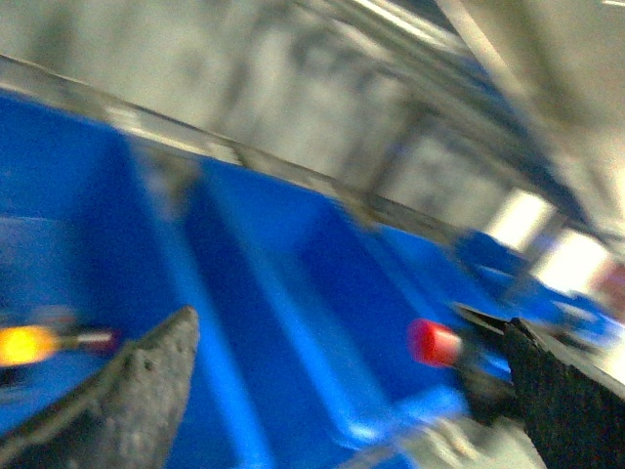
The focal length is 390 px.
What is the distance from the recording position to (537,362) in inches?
3.36

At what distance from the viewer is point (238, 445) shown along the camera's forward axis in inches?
11.62

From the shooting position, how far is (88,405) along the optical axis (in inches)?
2.57

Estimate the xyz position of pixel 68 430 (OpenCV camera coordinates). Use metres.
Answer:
(-0.038, 0.030, 0.061)

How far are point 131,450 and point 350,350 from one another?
0.678 meters

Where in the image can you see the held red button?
(432,342)

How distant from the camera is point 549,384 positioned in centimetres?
8.1

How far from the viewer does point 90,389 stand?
0.069m

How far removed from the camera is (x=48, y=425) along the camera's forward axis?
6.1cm

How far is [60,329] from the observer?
0.418m

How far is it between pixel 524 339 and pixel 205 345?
0.305 m

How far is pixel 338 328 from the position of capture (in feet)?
2.449

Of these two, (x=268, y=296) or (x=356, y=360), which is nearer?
(x=268, y=296)

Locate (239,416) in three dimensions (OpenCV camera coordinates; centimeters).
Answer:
(-5.8, 14.1, 31.1)

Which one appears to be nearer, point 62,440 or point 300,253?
point 62,440

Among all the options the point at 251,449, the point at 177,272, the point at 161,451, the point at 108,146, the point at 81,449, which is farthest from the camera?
the point at 108,146

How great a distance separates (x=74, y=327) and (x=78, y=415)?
431mm

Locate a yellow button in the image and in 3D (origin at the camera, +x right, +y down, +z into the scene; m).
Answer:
(24,344), at (-0.260, 0.094, 0.348)

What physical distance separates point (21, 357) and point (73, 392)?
36.2cm
